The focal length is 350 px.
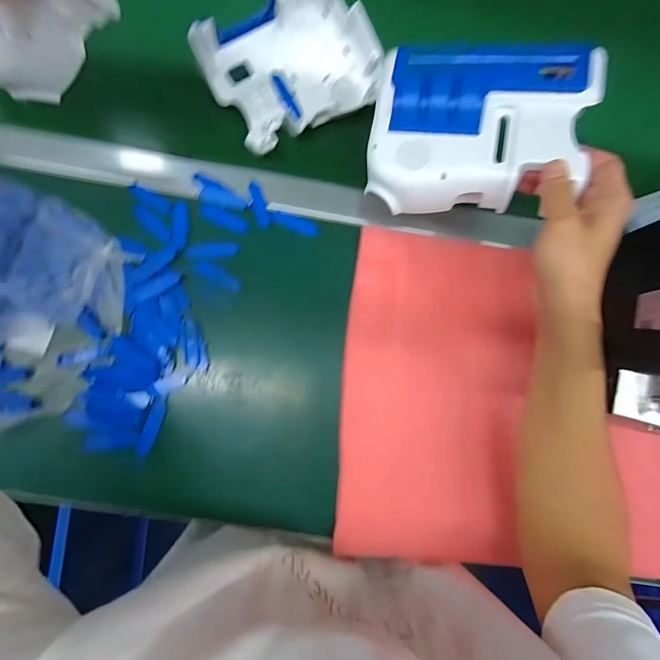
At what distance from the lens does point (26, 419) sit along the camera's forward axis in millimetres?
357

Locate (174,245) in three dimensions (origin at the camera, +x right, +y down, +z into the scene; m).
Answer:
(-0.173, -0.094, 0.384)

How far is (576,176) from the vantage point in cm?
27.0

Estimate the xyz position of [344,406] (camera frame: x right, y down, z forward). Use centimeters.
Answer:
(1.5, 8.3, 37.5)

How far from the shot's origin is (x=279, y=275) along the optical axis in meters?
0.386

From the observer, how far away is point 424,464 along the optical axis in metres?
0.366

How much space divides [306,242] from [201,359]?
17.2 cm

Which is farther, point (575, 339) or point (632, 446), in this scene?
point (632, 446)

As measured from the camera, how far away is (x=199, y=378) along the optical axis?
371 millimetres

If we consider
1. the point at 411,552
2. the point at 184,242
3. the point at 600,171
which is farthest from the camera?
the point at 184,242

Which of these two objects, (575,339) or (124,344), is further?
(124,344)

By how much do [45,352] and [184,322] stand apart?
152 mm

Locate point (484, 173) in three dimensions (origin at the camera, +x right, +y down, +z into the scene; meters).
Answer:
(0.127, -0.129, 0.284)

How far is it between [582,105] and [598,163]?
0.161 ft

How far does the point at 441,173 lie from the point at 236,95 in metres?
0.266

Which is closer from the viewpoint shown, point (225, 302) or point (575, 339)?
point (575, 339)

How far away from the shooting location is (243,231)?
38.9cm

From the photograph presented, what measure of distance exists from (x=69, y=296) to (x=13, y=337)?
2.72 inches

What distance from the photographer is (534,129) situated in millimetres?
282

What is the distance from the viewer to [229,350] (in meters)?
0.379

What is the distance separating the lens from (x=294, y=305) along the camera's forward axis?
0.388m

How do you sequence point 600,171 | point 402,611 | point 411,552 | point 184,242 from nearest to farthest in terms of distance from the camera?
1. point 600,171
2. point 402,611
3. point 411,552
4. point 184,242

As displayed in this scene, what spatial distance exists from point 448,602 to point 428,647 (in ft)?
0.153
